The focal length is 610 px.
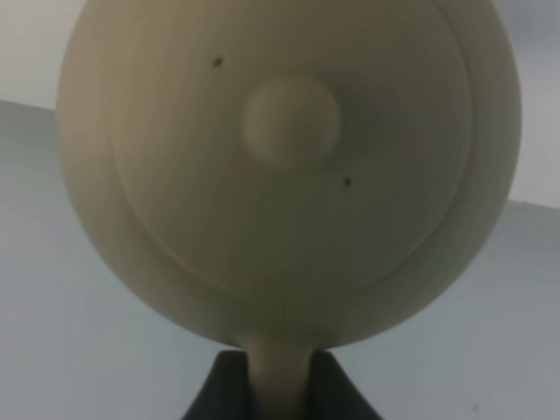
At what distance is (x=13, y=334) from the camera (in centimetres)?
34.7

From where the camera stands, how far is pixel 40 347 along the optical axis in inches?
13.68

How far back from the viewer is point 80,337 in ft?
1.152

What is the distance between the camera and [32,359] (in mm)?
346

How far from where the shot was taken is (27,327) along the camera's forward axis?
13.73 inches

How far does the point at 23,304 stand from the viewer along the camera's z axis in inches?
13.80

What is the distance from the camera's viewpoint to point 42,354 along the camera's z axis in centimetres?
34.7
